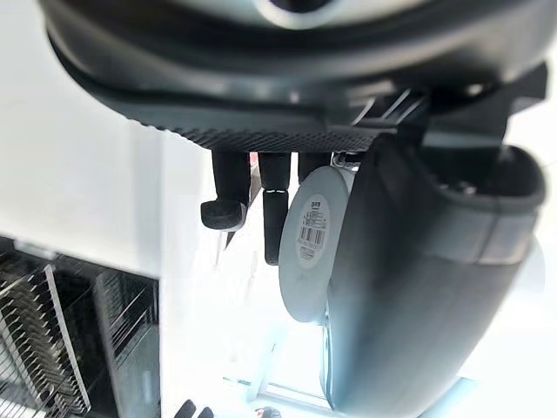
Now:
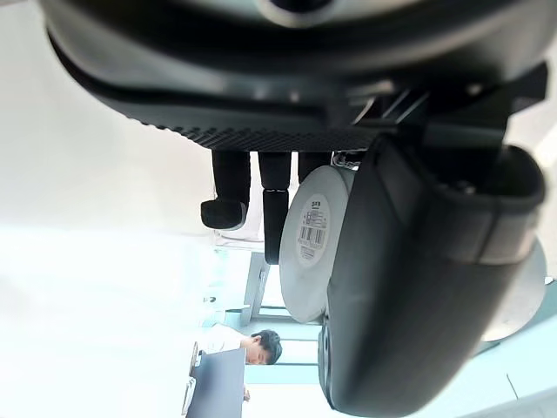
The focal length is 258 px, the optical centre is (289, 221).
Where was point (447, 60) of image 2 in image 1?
on the gripper
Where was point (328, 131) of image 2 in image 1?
on the gripper
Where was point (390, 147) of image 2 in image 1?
on the gripper
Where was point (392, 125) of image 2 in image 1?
on the gripper
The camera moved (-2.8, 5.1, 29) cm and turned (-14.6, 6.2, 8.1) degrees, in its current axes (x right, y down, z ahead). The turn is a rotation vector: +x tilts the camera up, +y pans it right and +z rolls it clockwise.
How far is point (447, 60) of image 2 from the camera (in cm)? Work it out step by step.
Same point in image 1: it moves with the camera, so can't triangulate
Depth ~ 4.0 cm
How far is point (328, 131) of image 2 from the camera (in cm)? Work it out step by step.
Same point in image 1: it moves with the camera, so can't triangulate
Depth ~ 7.3 cm
